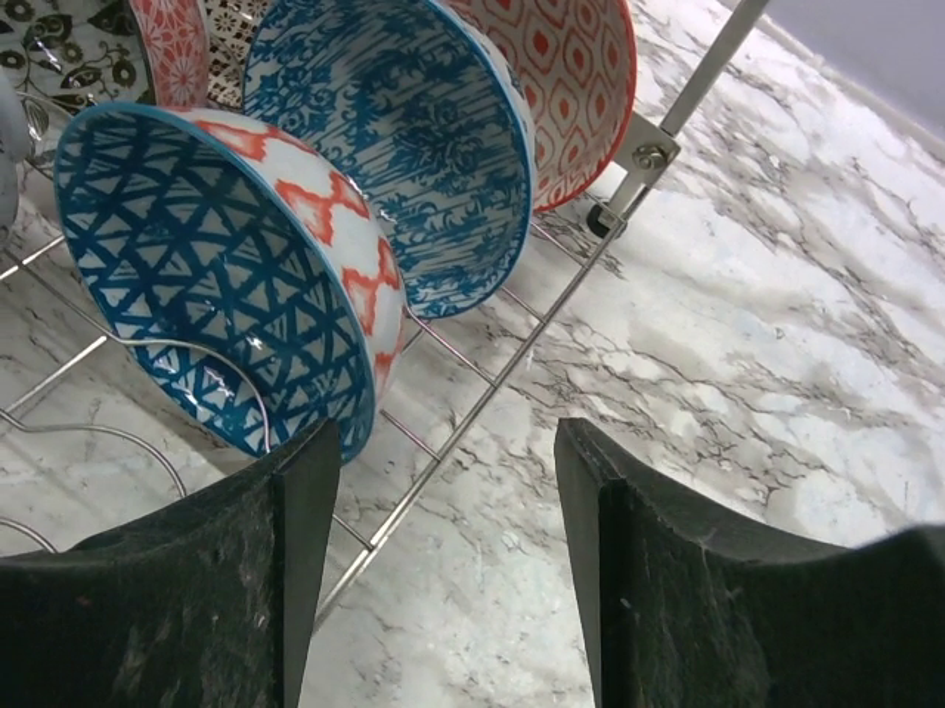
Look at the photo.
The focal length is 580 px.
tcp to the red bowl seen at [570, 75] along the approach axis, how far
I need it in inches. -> ~7.3 inches
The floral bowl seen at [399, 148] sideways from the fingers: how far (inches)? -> 0.9 inches to the left
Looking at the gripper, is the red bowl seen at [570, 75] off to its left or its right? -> right
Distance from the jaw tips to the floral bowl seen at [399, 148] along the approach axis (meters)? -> ~0.144 meters
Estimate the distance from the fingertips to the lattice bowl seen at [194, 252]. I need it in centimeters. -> ~11.6 centimeters
